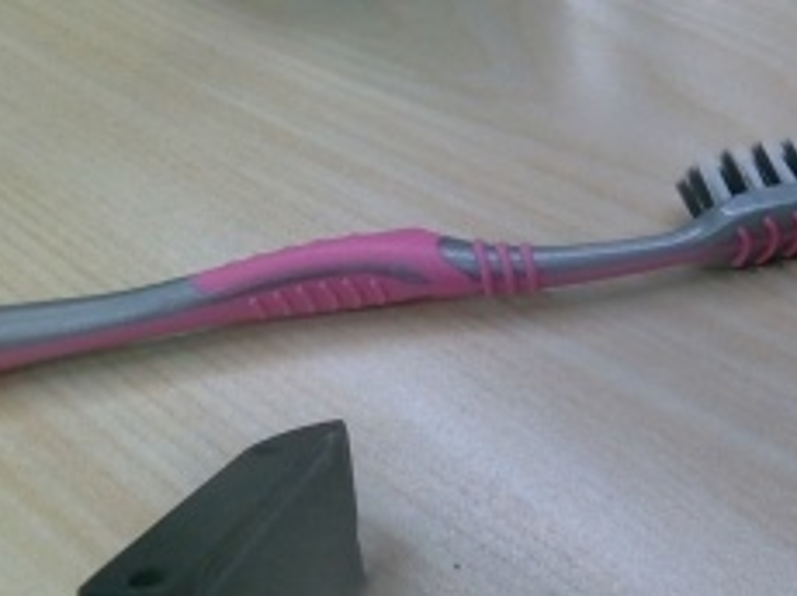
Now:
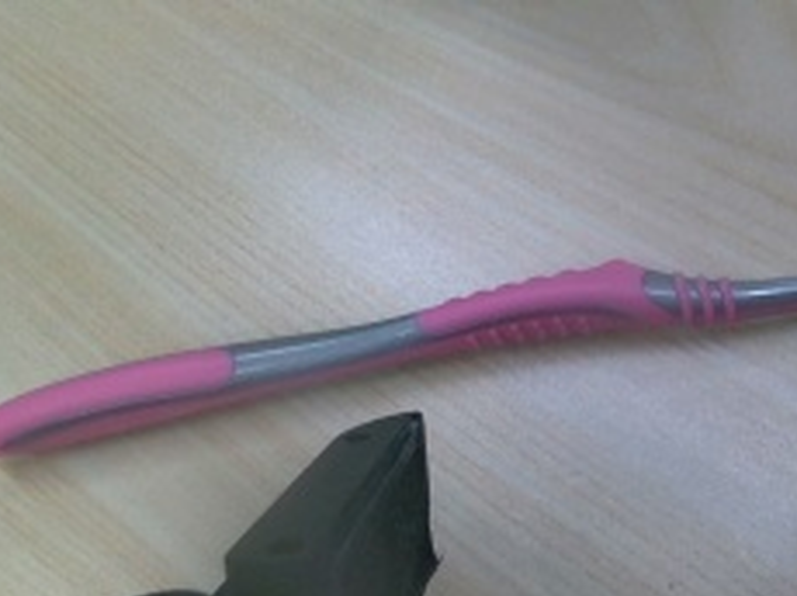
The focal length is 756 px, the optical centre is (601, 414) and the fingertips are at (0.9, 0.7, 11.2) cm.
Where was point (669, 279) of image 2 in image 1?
[468, 245]
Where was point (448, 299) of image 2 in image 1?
[229, 262]
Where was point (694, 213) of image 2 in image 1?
[511, 203]
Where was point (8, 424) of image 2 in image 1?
out of view
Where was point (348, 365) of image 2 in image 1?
[108, 331]
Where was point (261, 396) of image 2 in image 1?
[7, 369]
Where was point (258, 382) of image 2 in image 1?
out of view
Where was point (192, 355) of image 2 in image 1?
out of view
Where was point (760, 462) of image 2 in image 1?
[584, 441]
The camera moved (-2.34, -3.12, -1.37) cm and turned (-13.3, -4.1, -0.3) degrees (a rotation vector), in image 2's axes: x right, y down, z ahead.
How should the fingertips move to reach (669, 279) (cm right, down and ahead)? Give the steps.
In image 1: (468, 245)
Lens distortion: small
Corrected for the turn = (468, 245) rotated by (13.3, 4.1, 0.3) degrees = (516, 49)
Shift in y = 49 - 279 = -230 px
Pixels from centre = 49 - 414 = -365 px
Depth = (focal length * move down - pixels from centre * move ahead) / shift = (756 * (-3.12) - (-365) * (-1.37)) / (-230) = (-2358.72 - 500.05) / (-230) = -2858.77 / (-230) = 12.4 cm
Right of the camera = (x - centre x) * depth / focal length = (669 - 601) * 12.4 / 756 = 1.1 cm
Down from the camera = (y - centre y) * depth / focal length = (279 - 414) * 12.4 / 756 = -2.2 cm
Offset = (right, down, depth) - fingertips = (1.1, -2.2, 12.4) - (0.9, 0.7, 11.2) = (0.2, -2.9, 1.2) cm
Between the fingers? no
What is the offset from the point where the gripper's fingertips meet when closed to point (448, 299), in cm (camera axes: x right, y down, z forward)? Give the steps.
In image 1: (229, 262)
Lens distortion: small
Corrected for the turn = (229, 262) rotated by (13.3, 4.1, 0.3) degrees = (270, 73)
Shift in y = 73 - 299 = -226 px
Pixels from centre = 73 - 414 = -341 px
Depth = (focal length * move down - pixels from centre * move ahead) / shift = (756 * (-3.12) - (-341) * (-1.37)) / (-226) = (-2358.72 - 467.17) / (-226) = -2825.89 / (-226) = 12.5 cm
Right of the camera = (x - centre x) * depth / focal length = (448 - 601) * 12.5 / 756 = -2.5 cm
Down from the camera = (y - centre y) * depth / focal length = (299 - 414) * 12.5 / 756 = -1.9 cm
Offset = (right, down, depth) - fingertips = (-2.5, -1.9, 12.5) - (0.9, 0.7, 11.2) = (-3.4, -2.6, 1.3) cm
Between the fingers? no
